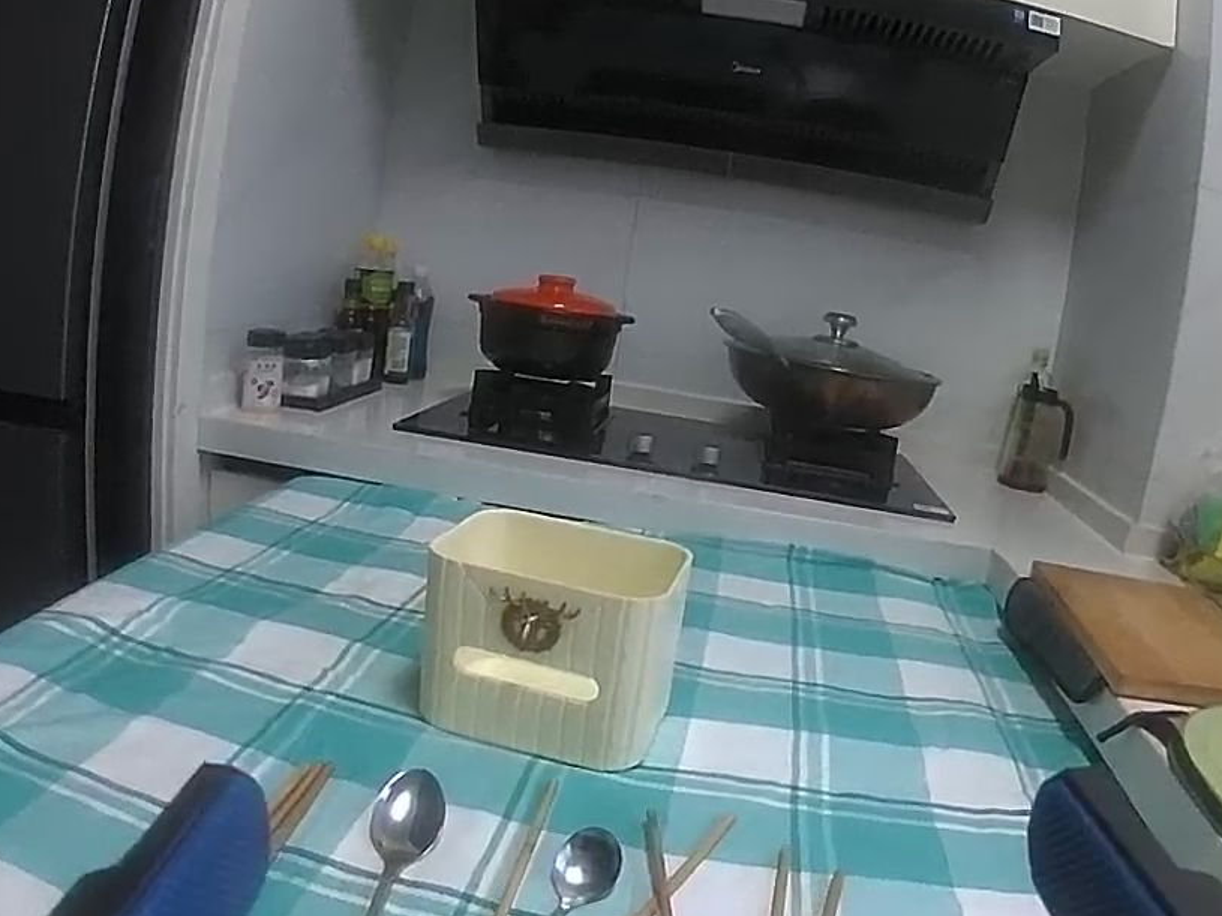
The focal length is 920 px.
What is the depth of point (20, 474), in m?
1.091
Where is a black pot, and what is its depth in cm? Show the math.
Location: (566, 335)
Edges: (480, 329), (619, 329)
Size in the image = 619 − 480 = 139 px
Physical size ≈ 20.2 cm
Distance from the camera = focal length × physical size ÷ size in the image = 920 × 20.2 ÷ 139 = 133.7 cm
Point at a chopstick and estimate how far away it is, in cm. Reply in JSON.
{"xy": [723, 822], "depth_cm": 53.0}
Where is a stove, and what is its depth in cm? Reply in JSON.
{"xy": [531, 416], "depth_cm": 130.2}
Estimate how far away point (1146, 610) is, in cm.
79.1
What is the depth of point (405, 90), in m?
1.533
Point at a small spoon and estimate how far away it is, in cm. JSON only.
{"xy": [407, 816], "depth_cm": 46.4}
